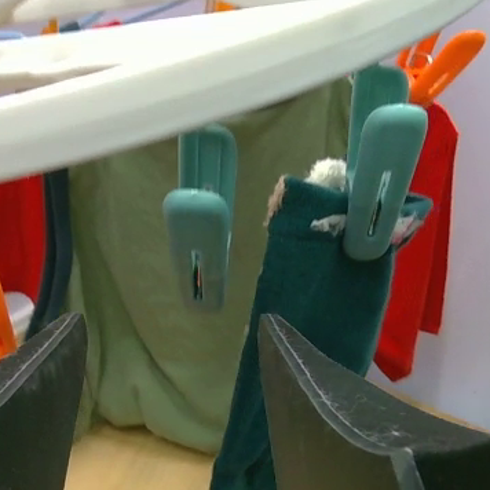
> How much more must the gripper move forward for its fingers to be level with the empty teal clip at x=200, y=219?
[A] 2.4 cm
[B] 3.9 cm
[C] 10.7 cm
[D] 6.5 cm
[A] 2.4 cm
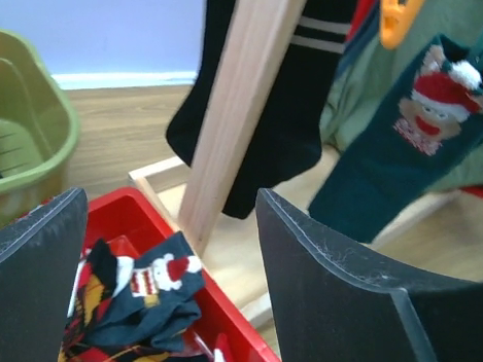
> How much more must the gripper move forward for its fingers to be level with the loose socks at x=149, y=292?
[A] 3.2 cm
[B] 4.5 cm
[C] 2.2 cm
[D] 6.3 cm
[D] 6.3 cm
